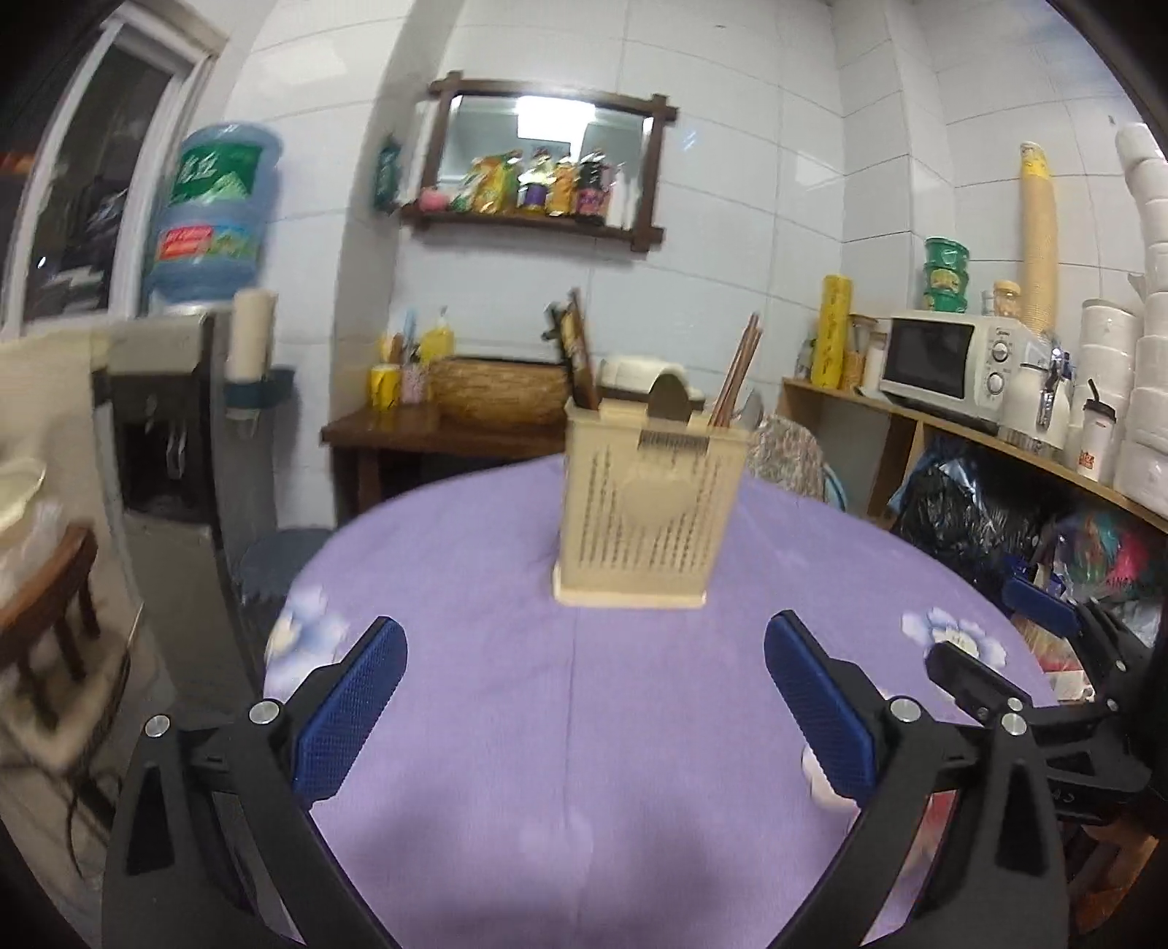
(1) Looking at the picture, what's the actual width of the cream perforated utensil holder at pixel [650, 489]?
A: 7.2 cm B: 13.0 cm C: 4.0 cm
Solution: B
(2) Which is nearer in depth, the microwave at pixel [947, 363] or the cream perforated utensil holder at pixel [650, 489]?
A: the cream perforated utensil holder B: the microwave
Solution: A
